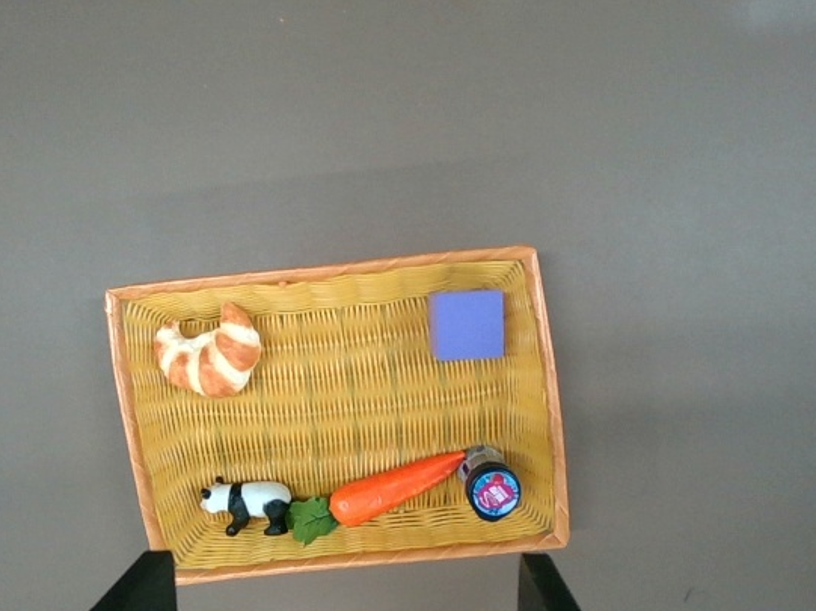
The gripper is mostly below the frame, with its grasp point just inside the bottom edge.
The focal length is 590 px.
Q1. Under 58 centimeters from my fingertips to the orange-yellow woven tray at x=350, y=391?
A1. Yes

